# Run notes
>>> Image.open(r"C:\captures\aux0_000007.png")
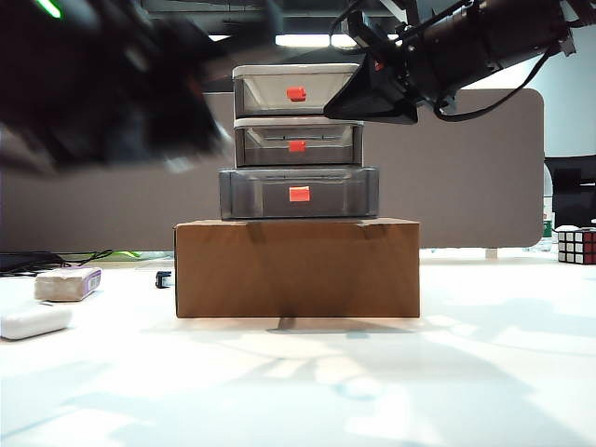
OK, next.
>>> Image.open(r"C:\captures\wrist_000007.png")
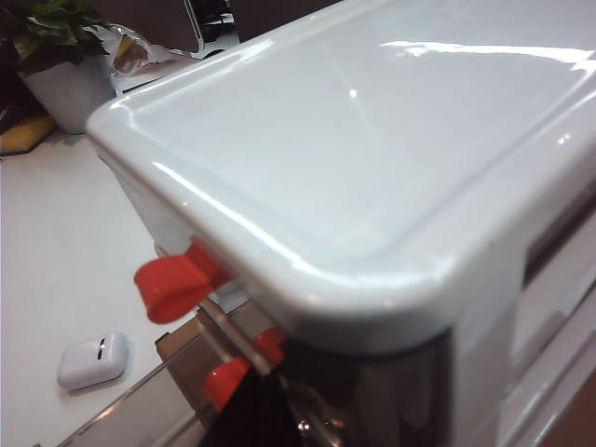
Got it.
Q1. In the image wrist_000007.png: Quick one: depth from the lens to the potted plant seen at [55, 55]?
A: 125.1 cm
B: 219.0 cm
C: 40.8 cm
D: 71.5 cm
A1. D

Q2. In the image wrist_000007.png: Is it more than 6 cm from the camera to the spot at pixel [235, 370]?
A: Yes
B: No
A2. A

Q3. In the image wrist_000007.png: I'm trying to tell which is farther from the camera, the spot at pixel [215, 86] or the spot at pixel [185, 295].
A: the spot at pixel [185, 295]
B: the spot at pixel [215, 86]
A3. B

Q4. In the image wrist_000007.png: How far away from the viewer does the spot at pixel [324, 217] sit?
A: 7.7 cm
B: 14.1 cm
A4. A

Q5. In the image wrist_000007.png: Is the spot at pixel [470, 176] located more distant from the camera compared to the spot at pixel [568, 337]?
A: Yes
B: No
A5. B

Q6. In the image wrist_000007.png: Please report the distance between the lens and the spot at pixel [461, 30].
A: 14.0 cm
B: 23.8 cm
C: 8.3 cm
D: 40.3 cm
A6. A

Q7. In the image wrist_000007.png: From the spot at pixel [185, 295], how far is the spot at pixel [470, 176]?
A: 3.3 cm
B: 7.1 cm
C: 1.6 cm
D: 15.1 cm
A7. B

